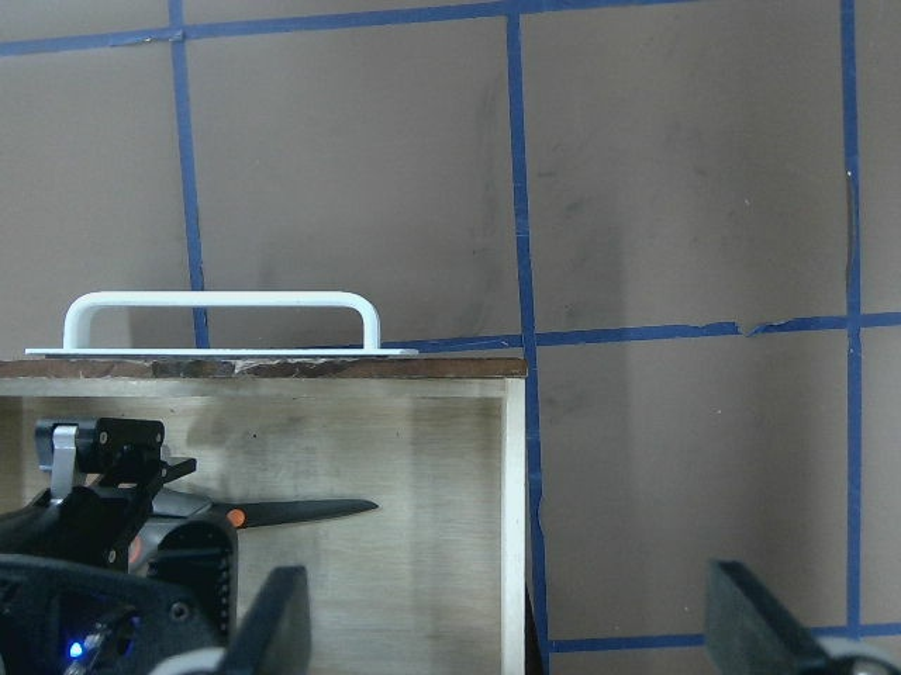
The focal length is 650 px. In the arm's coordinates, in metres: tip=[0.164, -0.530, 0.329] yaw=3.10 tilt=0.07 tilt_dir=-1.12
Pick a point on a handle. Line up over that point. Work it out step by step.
Handle: at (76, 329)
Spot straight below the gripper: (489, 429)
Error right in the image: about -0.221 m
Error up in the image: about 0.060 m
Image right, in the arm's axes = (cos(yaw), sin(yaw)) = (cos(3.10), sin(3.10)) = (-0.999, 0.042)
Image up, in the arm's axes = (-sin(yaw), cos(yaw)) = (-0.042, -0.999)
Move = error right * image right + error up * image up = -0.221 * (-0.999, 0.042) + 0.060 * (-0.042, -0.999) = (0.218, -0.069) m
Target = tip + move = (0.164, -0.530) + (0.218, -0.069) = (0.382, -0.599) m
Distance to move = sqrt(0.218^2 + (-0.069)^2) = 0.229 m
Lined up before the move (within 0.02 m)? 0.229 >= 0.02, so no
